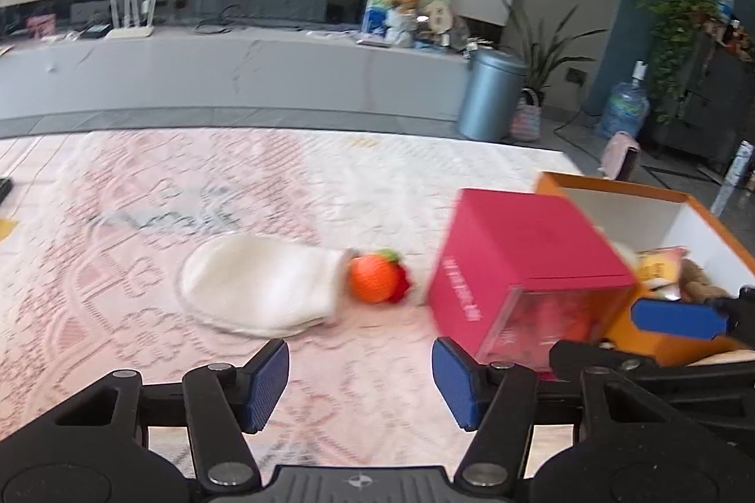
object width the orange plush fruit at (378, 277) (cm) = 4.2
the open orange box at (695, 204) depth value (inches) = 17.8
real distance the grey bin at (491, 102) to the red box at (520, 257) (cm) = 160.5
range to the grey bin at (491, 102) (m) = 1.689
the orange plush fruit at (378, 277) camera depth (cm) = 36.2
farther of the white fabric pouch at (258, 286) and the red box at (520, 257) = white fabric pouch
